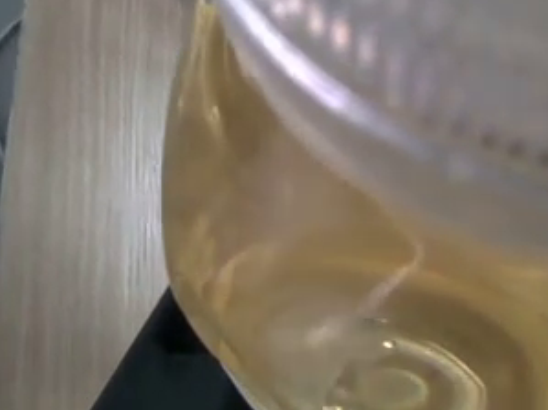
Seen from the camera, the surface at (x=92, y=86) lies at a depth of 0.350 m.
From the lens, the surface at (x=55, y=222) is about 0.312 m away.
As the crow flies, the surface at (x=22, y=110) to the surface at (x=52, y=388) is 0.139 m.
